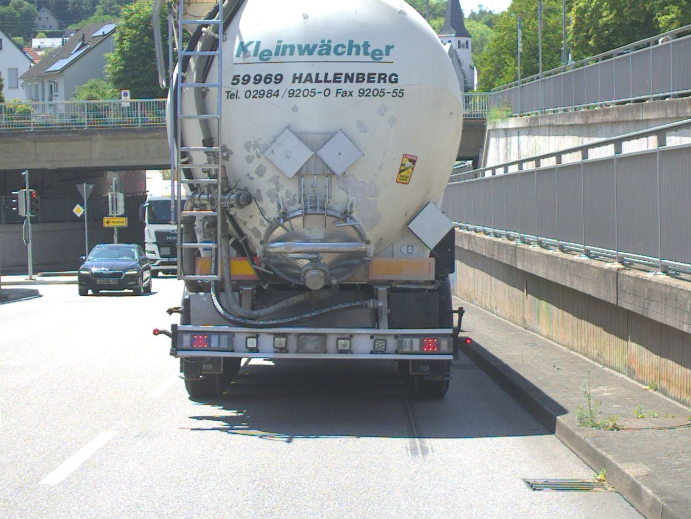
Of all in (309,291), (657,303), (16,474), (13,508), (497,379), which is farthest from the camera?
(497,379)

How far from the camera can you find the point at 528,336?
80.5ft

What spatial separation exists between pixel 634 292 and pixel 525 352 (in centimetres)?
471

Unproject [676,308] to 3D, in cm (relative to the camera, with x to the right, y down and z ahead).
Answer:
(274, 40, 1454)

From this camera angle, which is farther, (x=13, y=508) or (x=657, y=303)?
(x=657, y=303)

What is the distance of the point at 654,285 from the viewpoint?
15625mm

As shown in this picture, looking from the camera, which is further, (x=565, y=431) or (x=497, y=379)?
(x=497, y=379)

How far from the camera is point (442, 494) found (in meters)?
10.6

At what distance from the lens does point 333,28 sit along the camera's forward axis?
46.6 ft

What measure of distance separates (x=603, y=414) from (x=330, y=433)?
2168 mm

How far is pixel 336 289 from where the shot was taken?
14.1 metres

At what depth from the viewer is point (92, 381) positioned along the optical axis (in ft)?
61.3

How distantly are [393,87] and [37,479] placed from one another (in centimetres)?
466

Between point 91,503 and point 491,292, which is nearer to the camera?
point 91,503

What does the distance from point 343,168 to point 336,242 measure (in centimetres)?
58

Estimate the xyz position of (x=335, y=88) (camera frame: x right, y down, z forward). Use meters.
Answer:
(-0.08, -1.36, 14.09)

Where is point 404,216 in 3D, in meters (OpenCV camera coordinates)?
(0.48, -0.35, 14.44)

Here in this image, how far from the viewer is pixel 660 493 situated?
9753 mm

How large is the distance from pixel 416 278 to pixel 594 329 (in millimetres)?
6279

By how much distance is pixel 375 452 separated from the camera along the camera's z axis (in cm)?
1264

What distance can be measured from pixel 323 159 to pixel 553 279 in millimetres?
11037

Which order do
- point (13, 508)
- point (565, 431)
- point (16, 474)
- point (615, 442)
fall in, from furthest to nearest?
point (565, 431) > point (615, 442) > point (16, 474) > point (13, 508)

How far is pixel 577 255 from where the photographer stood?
21.7 meters
